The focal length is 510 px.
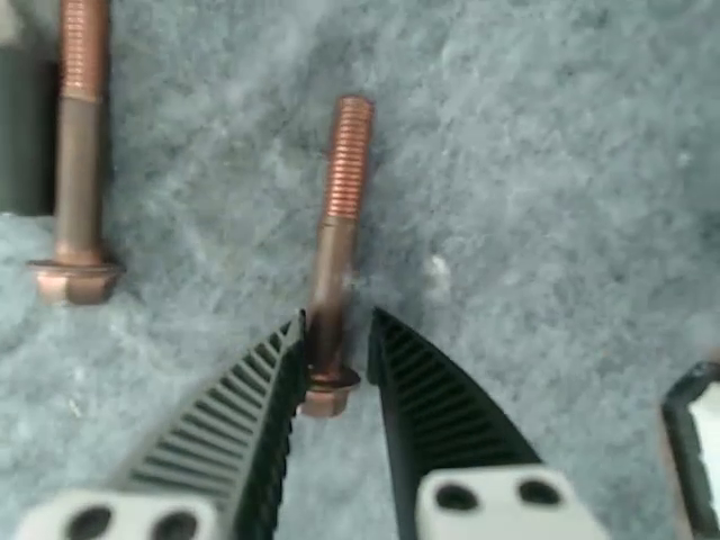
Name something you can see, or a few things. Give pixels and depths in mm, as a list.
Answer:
- loose bolt (74, 147): 113 mm
- copper-coloured threaded bolt (343, 191): 117 mm

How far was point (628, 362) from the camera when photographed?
0.131m

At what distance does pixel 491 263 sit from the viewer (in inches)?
4.95

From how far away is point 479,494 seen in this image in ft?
0.243

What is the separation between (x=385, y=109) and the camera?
11.8 centimetres

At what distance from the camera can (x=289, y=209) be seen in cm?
12.3

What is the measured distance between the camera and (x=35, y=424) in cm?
13.5

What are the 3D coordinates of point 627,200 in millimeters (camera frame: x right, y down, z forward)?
(65, -18, 123)

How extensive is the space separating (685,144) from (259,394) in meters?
0.113

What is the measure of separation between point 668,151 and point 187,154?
114 mm

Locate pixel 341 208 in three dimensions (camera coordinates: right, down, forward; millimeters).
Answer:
(-4, -15, 118)

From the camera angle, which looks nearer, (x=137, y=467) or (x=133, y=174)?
(x=137, y=467)

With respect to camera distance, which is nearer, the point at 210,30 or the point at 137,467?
the point at 137,467

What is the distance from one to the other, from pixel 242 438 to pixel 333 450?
0.051m

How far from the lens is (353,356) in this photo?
0.433 feet

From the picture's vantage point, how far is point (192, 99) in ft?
0.383

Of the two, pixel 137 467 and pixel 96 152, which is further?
pixel 96 152

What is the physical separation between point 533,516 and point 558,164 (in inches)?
3.21
